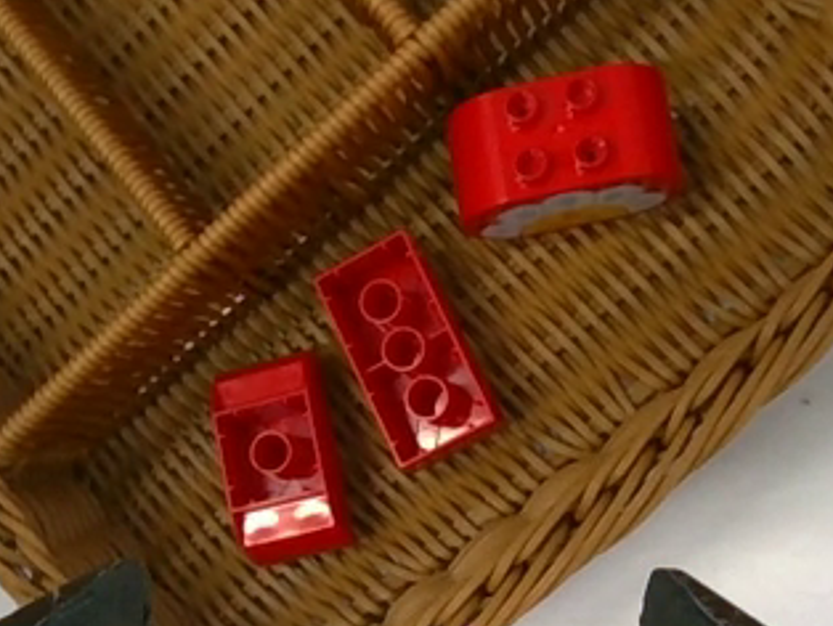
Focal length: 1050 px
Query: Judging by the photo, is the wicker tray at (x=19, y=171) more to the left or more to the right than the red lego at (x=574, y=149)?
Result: left
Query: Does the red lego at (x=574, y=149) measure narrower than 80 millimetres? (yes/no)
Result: Yes
